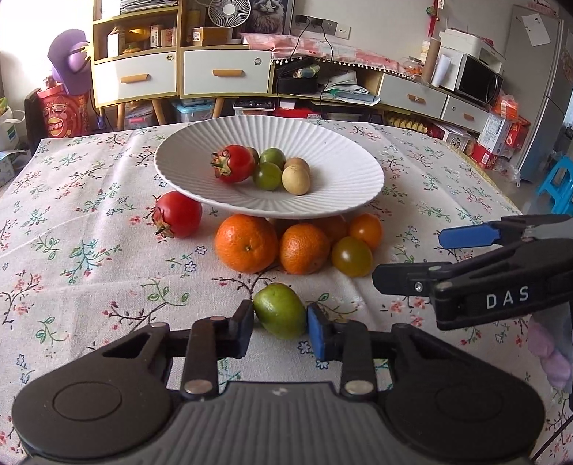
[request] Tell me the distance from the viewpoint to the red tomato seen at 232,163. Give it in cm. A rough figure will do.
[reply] The z-distance from the camera to the red tomato seen at 232,163 is 22 centimetres.
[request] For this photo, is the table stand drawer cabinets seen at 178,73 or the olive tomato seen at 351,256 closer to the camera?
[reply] In the comparison between the table stand drawer cabinets seen at 178,73 and the olive tomato seen at 351,256, the closer to the camera is the olive tomato.
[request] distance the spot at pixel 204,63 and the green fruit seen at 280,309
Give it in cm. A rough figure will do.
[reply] The Euclidean distance from the spot at pixel 204,63 to the green fruit seen at 280,309 measures 110 centimetres.
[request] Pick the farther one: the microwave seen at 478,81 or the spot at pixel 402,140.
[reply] Of the microwave seen at 478,81 and the spot at pixel 402,140, the camera is farther from the microwave seen at 478,81.
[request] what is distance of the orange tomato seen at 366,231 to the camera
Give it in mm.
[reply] Relative to the camera, the orange tomato seen at 366,231 sits at a depth of 205 millimetres.
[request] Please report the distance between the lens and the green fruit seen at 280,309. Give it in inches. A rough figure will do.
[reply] The z-distance from the camera to the green fruit seen at 280,309 is 6 inches.
